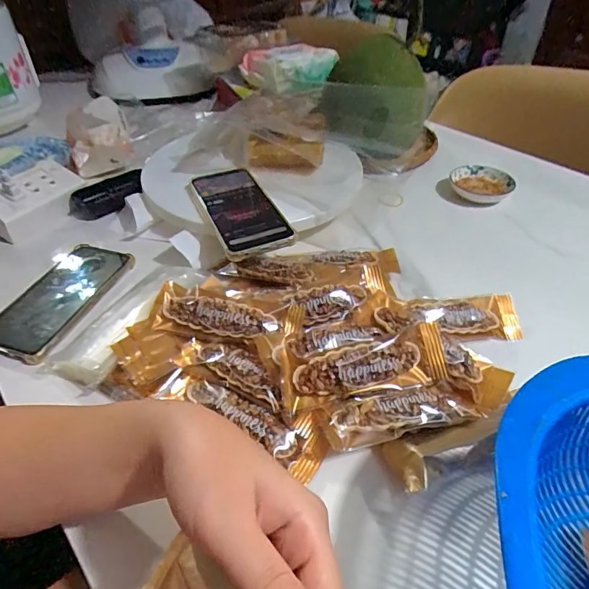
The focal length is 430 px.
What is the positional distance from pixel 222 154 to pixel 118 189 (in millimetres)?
159

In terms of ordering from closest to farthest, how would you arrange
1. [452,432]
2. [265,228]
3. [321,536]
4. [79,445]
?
[321,536] → [79,445] → [452,432] → [265,228]

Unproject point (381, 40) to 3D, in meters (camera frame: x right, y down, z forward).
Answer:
(0.127, -0.371, 0.624)

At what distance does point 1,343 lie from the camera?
404 mm

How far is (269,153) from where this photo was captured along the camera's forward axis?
57.0cm

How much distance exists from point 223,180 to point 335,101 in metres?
0.209

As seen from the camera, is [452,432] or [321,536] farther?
[452,432]

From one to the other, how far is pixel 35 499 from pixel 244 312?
7.73 inches

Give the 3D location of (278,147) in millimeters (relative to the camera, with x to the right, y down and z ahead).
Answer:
(-21, -191, 556)

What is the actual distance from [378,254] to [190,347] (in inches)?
9.45

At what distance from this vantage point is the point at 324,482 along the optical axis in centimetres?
31.7

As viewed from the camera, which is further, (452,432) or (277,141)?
(277,141)

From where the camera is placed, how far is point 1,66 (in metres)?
0.756

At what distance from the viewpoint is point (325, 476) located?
0.320 m

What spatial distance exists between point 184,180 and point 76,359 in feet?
0.966

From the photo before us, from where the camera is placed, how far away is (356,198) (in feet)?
1.841

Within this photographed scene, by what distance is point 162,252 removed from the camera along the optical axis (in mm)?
524

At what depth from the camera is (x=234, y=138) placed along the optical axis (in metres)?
0.550

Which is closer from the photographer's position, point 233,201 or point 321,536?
point 321,536

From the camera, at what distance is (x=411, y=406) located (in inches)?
12.85

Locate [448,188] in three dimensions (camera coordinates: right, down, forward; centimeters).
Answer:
(22.6, -15.6, 62.6)

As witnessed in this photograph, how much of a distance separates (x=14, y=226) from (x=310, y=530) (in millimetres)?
547

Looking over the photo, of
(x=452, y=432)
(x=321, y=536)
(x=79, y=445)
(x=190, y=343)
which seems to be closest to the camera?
(x=321, y=536)
